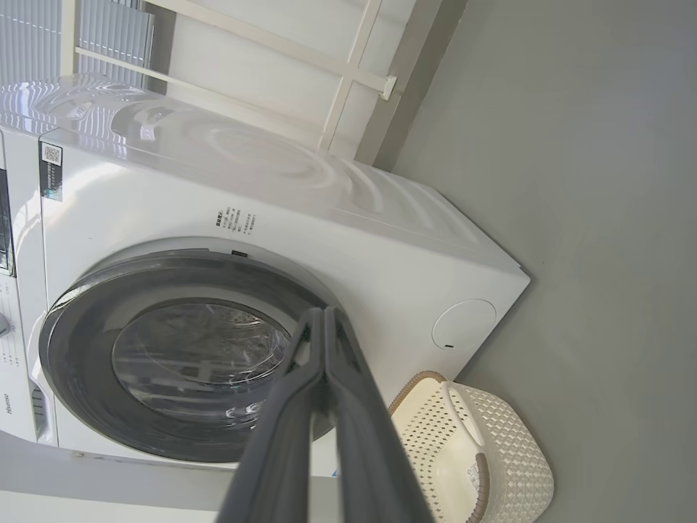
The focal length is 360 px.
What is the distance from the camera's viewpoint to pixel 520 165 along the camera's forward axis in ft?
2.158

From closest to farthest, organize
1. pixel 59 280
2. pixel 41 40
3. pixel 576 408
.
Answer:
1. pixel 59 280
2. pixel 576 408
3. pixel 41 40

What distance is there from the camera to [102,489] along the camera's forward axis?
1.287 meters

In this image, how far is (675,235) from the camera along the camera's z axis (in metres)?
0.409

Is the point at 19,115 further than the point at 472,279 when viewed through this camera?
No

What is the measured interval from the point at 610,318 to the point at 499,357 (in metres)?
0.182

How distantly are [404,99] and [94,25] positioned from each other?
86.7 cm

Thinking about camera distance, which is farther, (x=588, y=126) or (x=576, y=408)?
(x=588, y=126)

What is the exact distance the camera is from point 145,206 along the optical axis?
37.9 centimetres

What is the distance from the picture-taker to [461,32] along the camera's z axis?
0.968m

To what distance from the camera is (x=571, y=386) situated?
1.582ft

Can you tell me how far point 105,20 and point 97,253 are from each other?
2.813ft

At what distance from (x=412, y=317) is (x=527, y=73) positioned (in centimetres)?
51.6

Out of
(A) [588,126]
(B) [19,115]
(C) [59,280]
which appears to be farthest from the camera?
(A) [588,126]

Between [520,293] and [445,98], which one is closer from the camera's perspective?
[520,293]

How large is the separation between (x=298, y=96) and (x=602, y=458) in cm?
105.6

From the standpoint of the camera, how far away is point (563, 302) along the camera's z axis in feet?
1.711

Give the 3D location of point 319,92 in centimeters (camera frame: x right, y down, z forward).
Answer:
(-8.8, -50.8, 106.5)

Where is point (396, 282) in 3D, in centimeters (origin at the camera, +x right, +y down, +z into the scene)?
(6.5, 3.0, 50.3)

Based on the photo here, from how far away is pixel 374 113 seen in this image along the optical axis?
113.0cm

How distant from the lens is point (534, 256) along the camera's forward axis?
1.905ft

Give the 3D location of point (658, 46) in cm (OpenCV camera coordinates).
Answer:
(39.0, -27.0, 46.6)

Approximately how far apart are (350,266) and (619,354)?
329 millimetres
